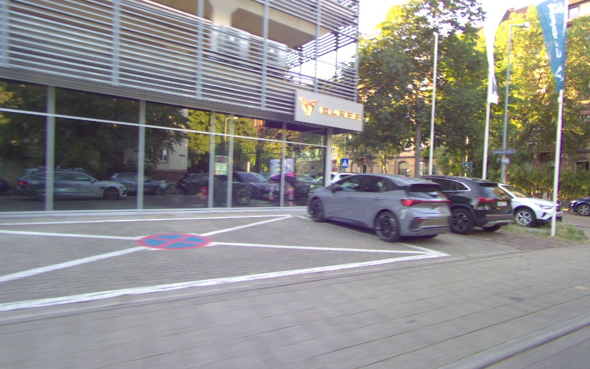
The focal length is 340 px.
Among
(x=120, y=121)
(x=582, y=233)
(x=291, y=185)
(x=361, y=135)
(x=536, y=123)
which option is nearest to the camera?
(x=120, y=121)

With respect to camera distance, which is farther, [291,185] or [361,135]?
[361,135]

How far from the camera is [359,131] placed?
1643cm

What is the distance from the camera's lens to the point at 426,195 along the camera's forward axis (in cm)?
791

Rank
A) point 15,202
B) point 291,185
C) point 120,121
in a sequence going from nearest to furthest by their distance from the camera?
point 15,202, point 120,121, point 291,185

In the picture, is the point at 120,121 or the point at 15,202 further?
the point at 120,121

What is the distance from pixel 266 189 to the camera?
14157 mm

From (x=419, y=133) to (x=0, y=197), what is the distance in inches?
629

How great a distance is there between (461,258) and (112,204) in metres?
8.69

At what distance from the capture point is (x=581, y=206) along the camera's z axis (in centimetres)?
1998

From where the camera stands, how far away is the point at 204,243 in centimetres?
654

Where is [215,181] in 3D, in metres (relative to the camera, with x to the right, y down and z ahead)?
(-2.62, -0.09, 11.25)

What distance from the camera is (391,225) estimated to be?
7919mm

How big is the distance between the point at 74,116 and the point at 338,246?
7335mm

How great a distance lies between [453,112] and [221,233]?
11969 mm

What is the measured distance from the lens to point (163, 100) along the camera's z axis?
9.97m

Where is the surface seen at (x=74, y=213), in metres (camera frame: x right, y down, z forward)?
(-5.66, 0.71, 8.77)

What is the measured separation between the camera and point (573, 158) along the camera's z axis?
30263 mm

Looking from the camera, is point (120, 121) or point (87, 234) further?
point (120, 121)

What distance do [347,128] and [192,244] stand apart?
8.86 meters

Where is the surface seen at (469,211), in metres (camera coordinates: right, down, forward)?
(4.81, 0.73, 9.42)

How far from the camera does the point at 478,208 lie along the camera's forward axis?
9208mm

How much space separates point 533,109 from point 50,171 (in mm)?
25726
